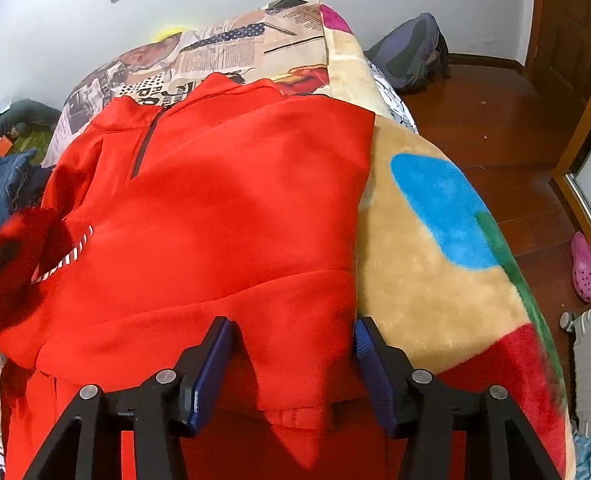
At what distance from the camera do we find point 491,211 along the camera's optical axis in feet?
2.43

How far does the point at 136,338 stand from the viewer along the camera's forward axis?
0.12 metres

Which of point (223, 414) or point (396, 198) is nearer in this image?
point (223, 414)

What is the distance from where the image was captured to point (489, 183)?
2.588 ft

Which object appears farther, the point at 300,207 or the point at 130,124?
the point at 130,124

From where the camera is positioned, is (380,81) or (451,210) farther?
(380,81)

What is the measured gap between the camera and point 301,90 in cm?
39.2

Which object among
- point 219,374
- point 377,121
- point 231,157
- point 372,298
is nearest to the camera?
point 219,374

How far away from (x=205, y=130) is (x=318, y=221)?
14.0 cm

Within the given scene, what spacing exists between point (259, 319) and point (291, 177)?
0.08 m

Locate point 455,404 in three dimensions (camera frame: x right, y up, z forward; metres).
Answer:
(0.048, -0.048, 0.060)

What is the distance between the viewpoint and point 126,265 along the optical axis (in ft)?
0.51

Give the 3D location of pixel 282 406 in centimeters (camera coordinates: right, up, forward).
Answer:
(-0.5, -6.4, 9.2)

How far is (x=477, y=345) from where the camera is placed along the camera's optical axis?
10.7 centimetres

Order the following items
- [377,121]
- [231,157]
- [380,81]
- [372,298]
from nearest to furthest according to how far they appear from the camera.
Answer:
[372,298], [231,157], [377,121], [380,81]

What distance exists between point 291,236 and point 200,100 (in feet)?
0.70

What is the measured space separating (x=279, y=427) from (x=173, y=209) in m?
0.14

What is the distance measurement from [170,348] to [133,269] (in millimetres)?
64

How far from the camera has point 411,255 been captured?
0.15 m

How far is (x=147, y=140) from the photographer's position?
0.24 m

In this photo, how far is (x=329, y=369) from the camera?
9.6cm

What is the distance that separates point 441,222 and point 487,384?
10.6cm

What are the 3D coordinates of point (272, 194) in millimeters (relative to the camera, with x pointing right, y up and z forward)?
(-12, 25, 145)
